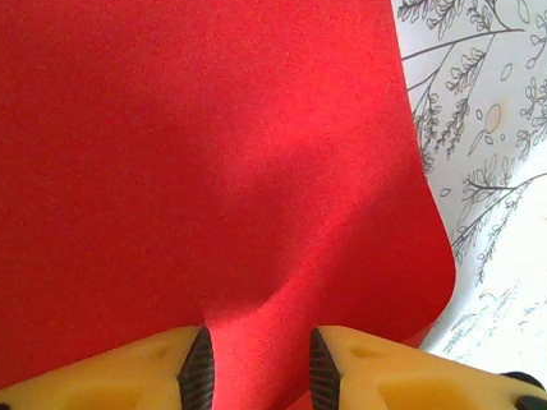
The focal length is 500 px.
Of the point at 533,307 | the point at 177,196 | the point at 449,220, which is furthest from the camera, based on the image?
the point at 533,307

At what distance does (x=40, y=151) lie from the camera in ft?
0.207

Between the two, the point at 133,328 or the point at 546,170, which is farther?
the point at 546,170

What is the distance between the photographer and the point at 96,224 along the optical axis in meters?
0.072

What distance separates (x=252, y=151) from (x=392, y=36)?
4.1cm

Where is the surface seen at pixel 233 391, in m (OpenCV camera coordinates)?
(-0.008, 0.038, 0.105)

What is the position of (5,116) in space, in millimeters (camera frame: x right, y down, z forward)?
(-33, -11, 59)

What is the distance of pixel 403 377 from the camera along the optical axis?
72 millimetres

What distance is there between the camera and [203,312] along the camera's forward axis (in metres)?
0.092

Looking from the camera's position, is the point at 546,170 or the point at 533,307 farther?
the point at 533,307

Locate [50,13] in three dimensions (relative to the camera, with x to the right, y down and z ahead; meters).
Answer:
(-0.027, -0.023, 0.058)

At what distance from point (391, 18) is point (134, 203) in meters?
0.064

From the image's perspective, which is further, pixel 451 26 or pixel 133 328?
pixel 451 26

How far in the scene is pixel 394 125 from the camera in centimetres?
11.1

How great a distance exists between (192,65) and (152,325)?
1.72 inches

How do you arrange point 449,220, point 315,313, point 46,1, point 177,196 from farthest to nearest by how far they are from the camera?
1. point 449,220
2. point 315,313
3. point 177,196
4. point 46,1

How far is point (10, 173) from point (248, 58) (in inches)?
1.57

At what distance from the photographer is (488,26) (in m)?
0.129

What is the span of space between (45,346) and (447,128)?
107mm

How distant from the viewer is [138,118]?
0.071 meters

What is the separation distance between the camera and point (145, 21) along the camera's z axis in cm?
6.6

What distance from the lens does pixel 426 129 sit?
12.5 cm
